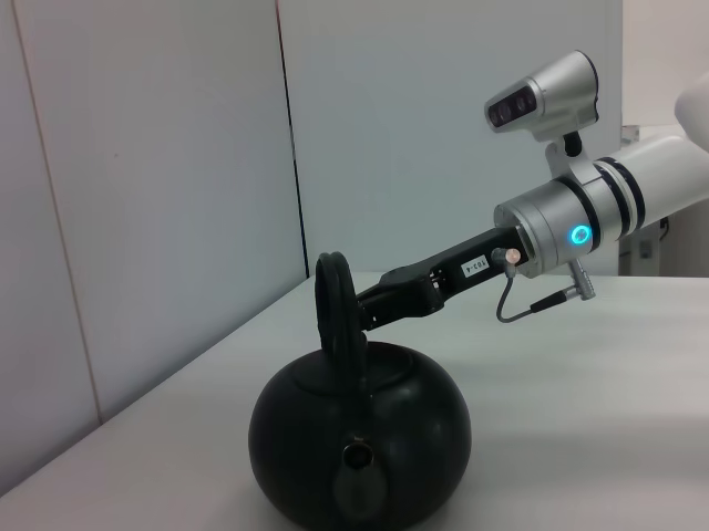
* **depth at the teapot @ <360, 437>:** 37 centimeters.
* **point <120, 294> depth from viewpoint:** 60 centimeters.
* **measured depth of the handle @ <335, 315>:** 38 centimeters.
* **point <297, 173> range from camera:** 91 centimeters.
